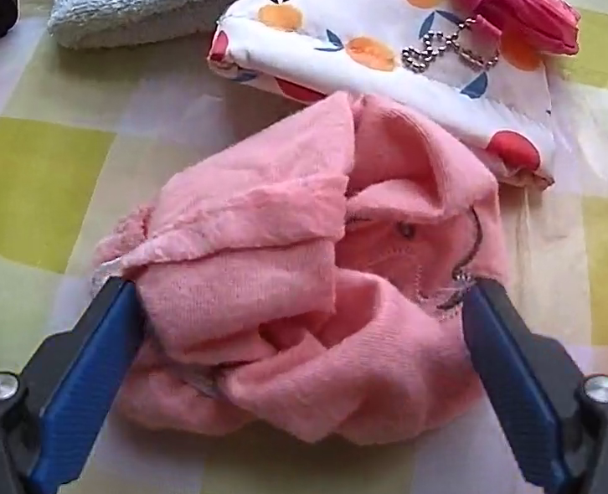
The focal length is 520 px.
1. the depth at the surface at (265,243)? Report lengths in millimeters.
Estimated at 109 mm.
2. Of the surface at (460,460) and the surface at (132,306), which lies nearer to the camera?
I'd say the surface at (132,306).
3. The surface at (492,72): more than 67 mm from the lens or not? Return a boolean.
True
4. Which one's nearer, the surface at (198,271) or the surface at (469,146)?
The nearer one is the surface at (198,271).
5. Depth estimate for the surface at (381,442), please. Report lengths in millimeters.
Approximately 124 mm.
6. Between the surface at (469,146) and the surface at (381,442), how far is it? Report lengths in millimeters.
The distance is about 90 mm.
